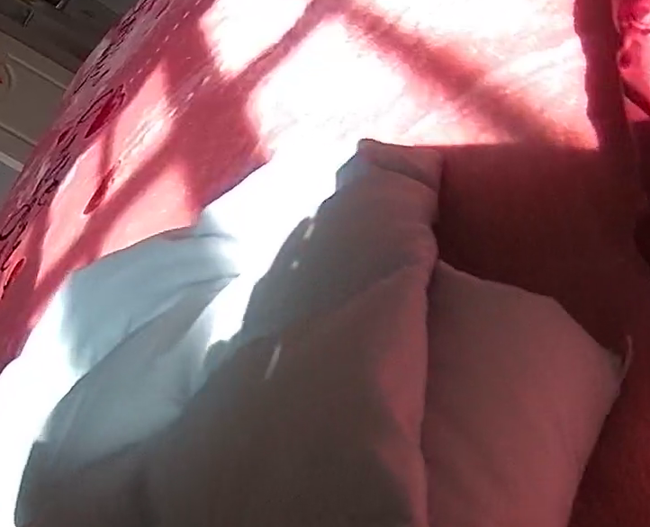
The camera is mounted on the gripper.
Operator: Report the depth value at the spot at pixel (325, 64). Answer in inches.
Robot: 11.6
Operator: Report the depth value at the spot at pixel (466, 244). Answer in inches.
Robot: 6.6
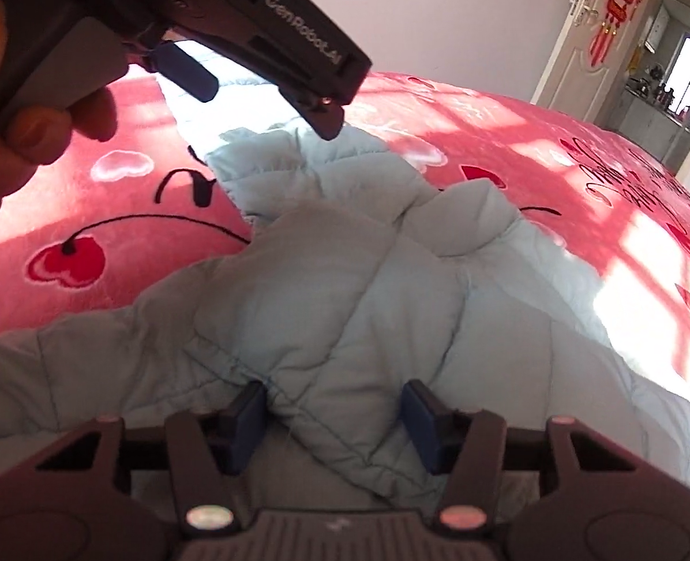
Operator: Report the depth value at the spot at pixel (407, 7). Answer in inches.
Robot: 51.6
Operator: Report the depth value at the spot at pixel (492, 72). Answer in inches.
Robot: 67.0
